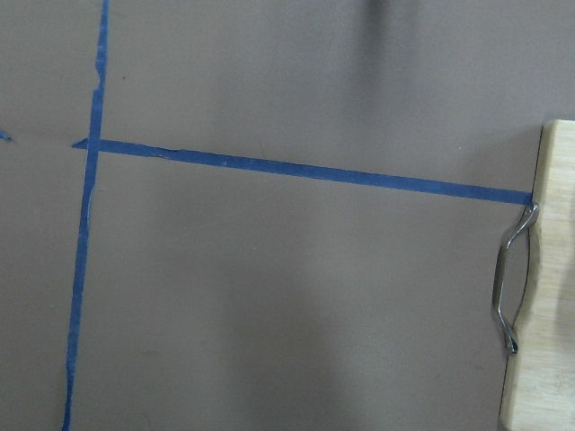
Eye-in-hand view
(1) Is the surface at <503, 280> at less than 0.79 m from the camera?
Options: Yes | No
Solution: Yes
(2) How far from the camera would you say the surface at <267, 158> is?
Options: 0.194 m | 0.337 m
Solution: 0.337 m
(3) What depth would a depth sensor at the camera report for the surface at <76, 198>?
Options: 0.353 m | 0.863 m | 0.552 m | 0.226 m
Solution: 0.353 m
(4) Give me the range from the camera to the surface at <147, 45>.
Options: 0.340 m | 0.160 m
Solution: 0.340 m
